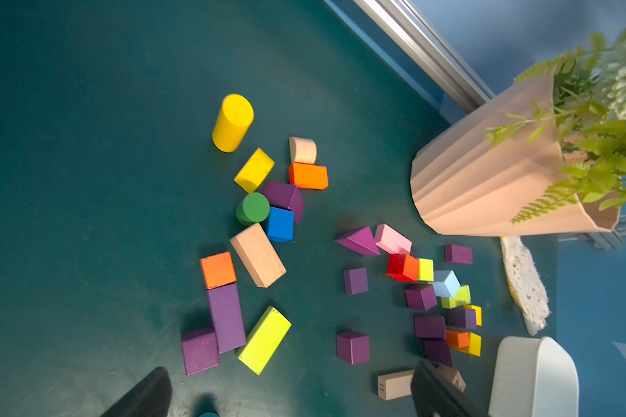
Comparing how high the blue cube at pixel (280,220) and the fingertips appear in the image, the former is higher.
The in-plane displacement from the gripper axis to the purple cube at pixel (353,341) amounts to 7.6 centimeters to the right and 15.1 centimeters down.
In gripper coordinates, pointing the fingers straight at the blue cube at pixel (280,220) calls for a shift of 0.9 centimeters to the left and 2.2 centimeters down.
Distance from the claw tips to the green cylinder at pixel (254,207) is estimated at 18.1 centimeters.
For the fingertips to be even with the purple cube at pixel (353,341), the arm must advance 14.2 centimeters.
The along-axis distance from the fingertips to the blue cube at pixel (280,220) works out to 18.1 centimeters.
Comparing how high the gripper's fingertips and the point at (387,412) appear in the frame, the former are higher.
